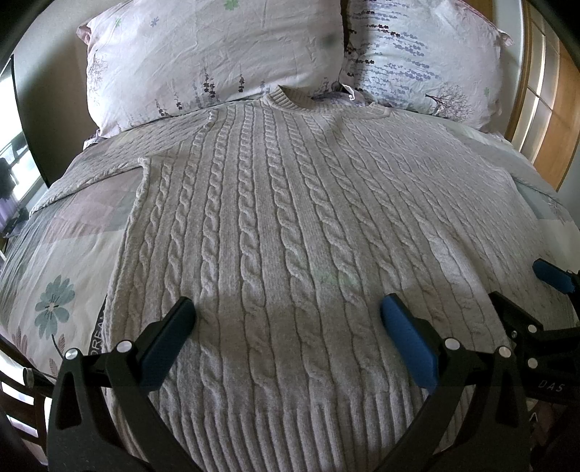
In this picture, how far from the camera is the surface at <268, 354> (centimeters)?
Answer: 10 cm
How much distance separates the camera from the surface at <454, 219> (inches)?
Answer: 6 in
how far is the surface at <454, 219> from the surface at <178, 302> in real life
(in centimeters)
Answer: 21 cm
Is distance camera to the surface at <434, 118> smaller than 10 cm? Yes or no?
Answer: no
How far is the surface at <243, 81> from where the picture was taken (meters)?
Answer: 0.30 m
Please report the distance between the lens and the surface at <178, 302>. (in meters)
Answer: 0.10 m
